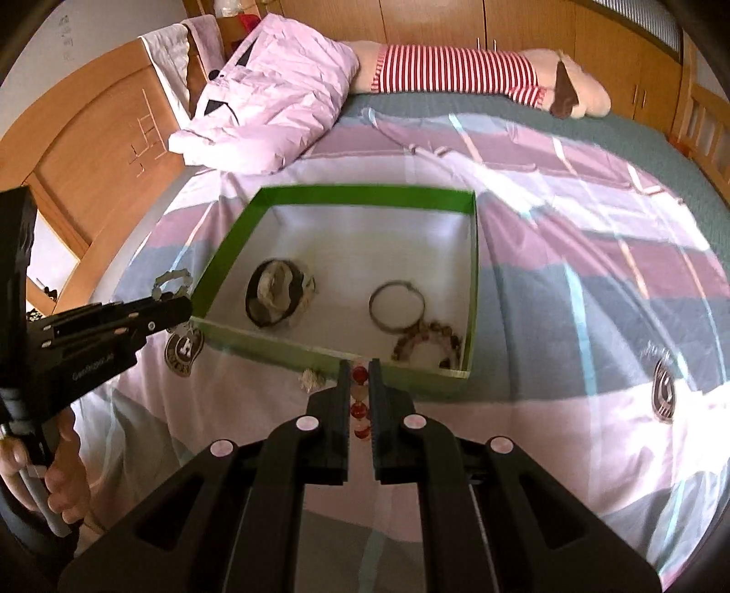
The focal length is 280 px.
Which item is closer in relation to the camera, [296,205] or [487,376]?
[487,376]

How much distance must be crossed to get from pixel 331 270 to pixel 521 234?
242 mm

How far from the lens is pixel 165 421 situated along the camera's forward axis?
0.25 meters

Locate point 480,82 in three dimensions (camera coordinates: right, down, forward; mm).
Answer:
(367, -659, 616)

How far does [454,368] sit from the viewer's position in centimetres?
24.1

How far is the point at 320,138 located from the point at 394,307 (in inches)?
19.21

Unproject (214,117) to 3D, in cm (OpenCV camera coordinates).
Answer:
(-33.7, -41.4, 48.1)

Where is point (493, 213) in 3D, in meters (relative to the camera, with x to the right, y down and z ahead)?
(0.178, -0.113, 0.335)

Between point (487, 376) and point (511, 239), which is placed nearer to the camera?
point (487, 376)

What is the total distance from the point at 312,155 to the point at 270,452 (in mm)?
579

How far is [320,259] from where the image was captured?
0.35 m

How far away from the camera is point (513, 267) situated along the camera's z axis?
0.30 m

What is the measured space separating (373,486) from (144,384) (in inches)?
12.44

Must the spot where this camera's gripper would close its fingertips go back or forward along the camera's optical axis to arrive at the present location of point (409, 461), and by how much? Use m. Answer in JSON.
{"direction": "back", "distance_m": 0.067}

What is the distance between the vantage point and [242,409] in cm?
25.7

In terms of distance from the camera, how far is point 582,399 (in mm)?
199

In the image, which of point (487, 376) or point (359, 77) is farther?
point (359, 77)

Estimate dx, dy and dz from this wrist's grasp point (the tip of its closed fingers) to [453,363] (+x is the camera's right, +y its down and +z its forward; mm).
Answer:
(84, 25, 115)

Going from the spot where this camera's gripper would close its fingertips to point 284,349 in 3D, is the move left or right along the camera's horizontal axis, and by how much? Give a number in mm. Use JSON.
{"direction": "left", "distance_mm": 65}

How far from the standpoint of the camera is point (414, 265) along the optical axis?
321mm

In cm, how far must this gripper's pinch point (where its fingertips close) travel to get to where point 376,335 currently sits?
15.2

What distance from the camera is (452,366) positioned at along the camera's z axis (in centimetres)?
24.3

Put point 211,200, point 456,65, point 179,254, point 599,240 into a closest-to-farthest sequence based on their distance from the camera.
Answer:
point 599,240 < point 179,254 < point 211,200 < point 456,65

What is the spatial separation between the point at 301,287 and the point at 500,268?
225 mm

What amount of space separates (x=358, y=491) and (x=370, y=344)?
143mm

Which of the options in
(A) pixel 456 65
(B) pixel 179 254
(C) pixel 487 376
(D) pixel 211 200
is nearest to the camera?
(C) pixel 487 376

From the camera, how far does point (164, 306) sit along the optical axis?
0.15 metres
